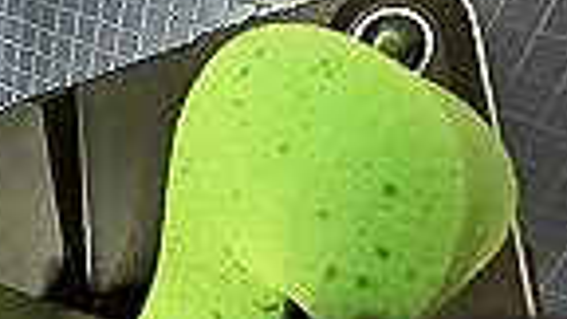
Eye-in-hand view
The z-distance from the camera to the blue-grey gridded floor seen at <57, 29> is 68.6 cm.
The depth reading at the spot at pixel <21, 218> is 39.2 cm.
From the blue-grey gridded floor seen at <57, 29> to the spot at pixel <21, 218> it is 48.1 cm.
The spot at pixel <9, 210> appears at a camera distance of 39.8 cm.
